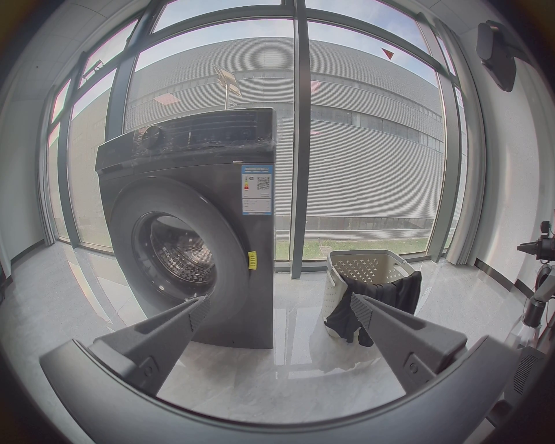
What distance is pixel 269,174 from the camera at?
30.9 centimeters

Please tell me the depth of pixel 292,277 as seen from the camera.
100.1 centimeters

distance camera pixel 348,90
74.8 centimeters

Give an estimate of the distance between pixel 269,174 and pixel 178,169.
20.9 centimeters

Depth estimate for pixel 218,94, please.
76.4 centimeters

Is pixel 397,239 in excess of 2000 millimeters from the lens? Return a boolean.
False

